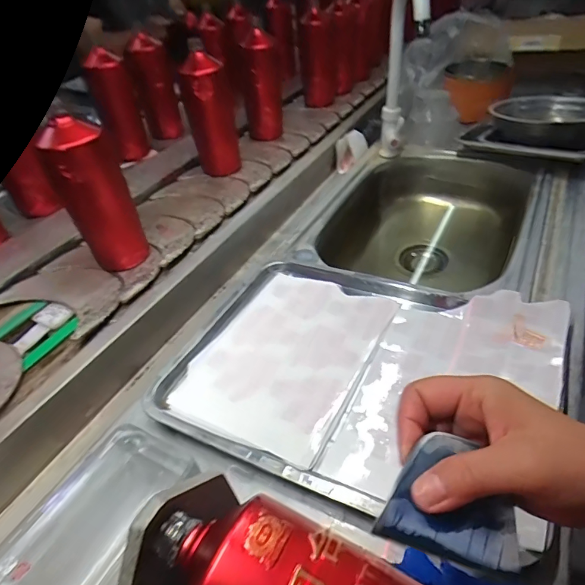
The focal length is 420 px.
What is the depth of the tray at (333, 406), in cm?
44.5
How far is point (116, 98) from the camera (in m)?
0.79
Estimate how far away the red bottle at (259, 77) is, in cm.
84.9
